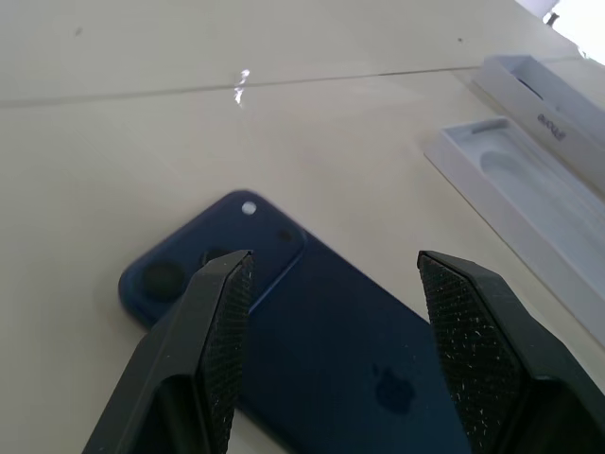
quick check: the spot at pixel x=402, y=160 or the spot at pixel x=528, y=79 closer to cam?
the spot at pixel x=402, y=160
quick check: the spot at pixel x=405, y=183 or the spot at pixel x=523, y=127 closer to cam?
the spot at pixel x=405, y=183
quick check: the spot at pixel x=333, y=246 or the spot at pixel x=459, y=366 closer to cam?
the spot at pixel x=459, y=366
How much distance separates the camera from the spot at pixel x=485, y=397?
around 6.8 centimetres
